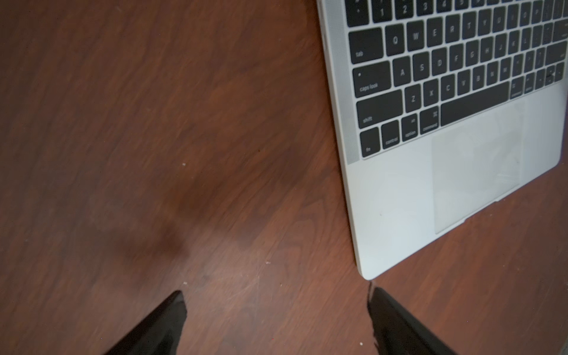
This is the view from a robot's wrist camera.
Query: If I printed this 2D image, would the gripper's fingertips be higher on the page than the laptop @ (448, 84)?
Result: No
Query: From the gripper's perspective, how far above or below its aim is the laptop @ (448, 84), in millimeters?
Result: Up by 82 millimeters
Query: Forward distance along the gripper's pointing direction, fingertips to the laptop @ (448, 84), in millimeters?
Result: 110 millimeters
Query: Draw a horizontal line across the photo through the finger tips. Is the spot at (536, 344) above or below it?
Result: Below
